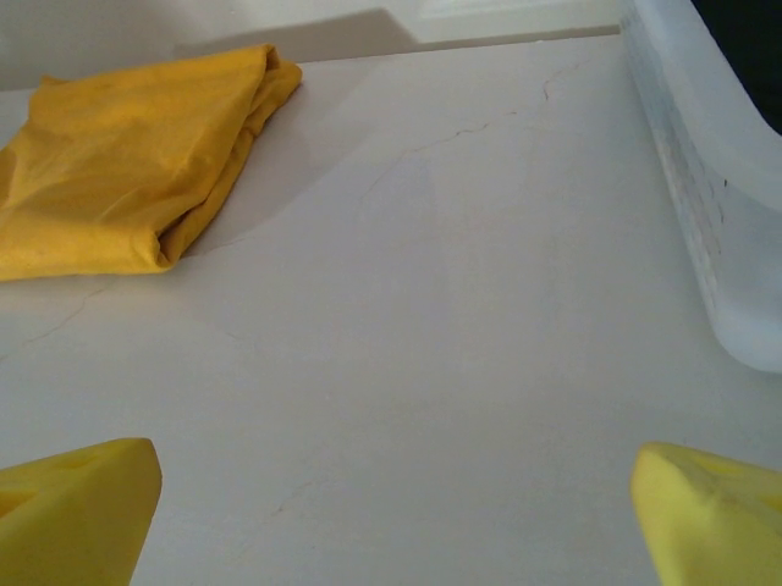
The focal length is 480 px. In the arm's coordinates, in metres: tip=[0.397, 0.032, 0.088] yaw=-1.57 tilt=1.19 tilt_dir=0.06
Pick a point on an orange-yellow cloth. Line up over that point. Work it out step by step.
Orange-yellow cloth: pixel (126, 159)
Going straight down, the gripper lands at: (432, 555)
Offset right in the image ≈ -0.183 m
Offset up in the image ≈ 0.229 m
Image right, in the arm's axes = (cos(yaw), sin(yaw)) = (cos(-1.57), sin(-1.57)) = (0.001, -1.000)
Image up, in the arm's axes = (-sin(yaw), cos(yaw)) = (1.000, 0.001)
Move = offset right * image right + offset up * image up = -0.183 * (0.001, -1.000) + 0.229 * (1.000, 0.001) = (0.229, 0.183) m
Target = tip + move = (0.397, 0.032) + (0.229, 0.183) = (0.626, 0.215) m
Length of the move = sqrt(0.229^2 + 0.183^2) = 0.293 m
Lined up before moving (within 0.02 m)? 0.293 >= 0.02, so no
